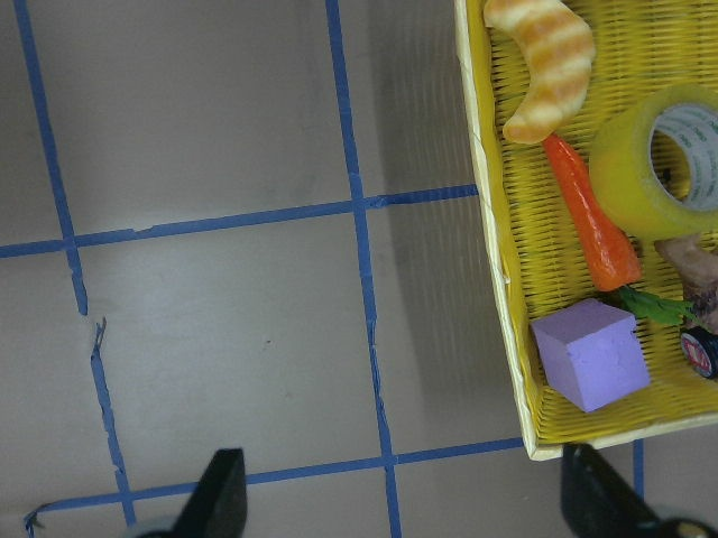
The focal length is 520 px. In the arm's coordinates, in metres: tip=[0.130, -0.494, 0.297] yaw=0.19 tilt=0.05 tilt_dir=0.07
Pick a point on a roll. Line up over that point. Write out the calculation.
Roll: at (632, 195)
Where the gripper would land: (361, 301)
Gap right in the picture ≈ 0.194 m
Gap up in the picture ≈ 0.083 m
Picture right, in the arm's axes = (cos(yaw), sin(yaw)) = (cos(0.19), sin(0.19)) = (0.982, 0.189)
Picture up, in the arm's axes = (-sin(yaw), cos(yaw)) = (-0.189, 0.982)
Move = gap right × picture right + gap up × picture up = 0.194 × (0.982, 0.189) + 0.083 × (-0.189, 0.982) = (0.175, 0.118) m
New position = tip + move = (0.130, -0.494) + (0.175, 0.118) = (0.305, -0.376) m
Distance to move = √(0.175² + 0.118²) = 0.211 m
Lined up to begin with (within 0.02 m)? 0.211 ≥ 0.02, so no
